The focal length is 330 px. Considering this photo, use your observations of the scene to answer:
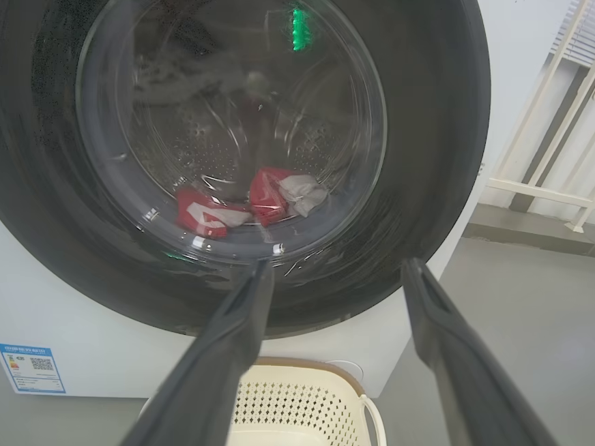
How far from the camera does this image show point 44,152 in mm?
343

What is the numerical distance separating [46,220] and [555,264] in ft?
5.55

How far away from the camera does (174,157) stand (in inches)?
18.33

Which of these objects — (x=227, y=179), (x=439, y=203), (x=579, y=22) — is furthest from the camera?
(x=579, y=22)

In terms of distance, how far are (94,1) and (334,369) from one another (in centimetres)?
53.3

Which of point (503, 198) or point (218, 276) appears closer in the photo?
point (218, 276)

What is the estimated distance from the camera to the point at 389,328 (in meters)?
0.52

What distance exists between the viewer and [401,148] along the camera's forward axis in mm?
341

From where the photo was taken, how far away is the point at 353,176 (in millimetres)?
423

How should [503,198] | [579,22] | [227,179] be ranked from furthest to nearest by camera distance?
[503,198]
[579,22]
[227,179]

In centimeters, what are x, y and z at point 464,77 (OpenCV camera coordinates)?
(15.2, -13.4, 28.9)

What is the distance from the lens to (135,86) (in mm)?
391

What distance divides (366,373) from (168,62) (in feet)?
1.82

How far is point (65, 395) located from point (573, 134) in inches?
74.83

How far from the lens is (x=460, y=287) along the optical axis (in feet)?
3.52

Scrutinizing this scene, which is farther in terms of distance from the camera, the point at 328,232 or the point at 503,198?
the point at 503,198

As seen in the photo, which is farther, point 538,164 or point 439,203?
point 538,164

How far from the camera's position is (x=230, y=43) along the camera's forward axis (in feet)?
1.21

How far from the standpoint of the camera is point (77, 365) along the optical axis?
1.700 feet

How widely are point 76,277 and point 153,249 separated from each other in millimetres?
85

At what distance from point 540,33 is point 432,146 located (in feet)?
0.55

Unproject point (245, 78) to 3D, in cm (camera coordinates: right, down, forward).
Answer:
(-6.0, -16.9, 40.3)

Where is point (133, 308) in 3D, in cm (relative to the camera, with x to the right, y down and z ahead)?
(-19.6, 10.4, 41.5)
